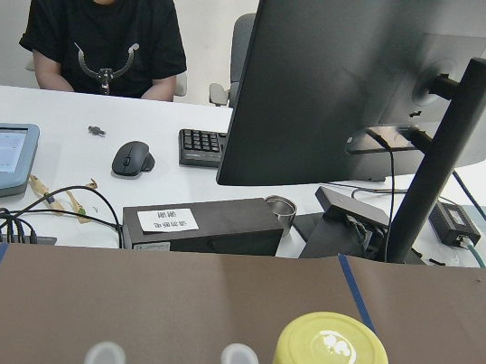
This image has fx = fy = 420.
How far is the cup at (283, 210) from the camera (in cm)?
72.0
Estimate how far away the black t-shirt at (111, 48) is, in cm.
140.4
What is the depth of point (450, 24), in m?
0.49
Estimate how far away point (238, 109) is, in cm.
48.6
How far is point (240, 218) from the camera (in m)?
0.63
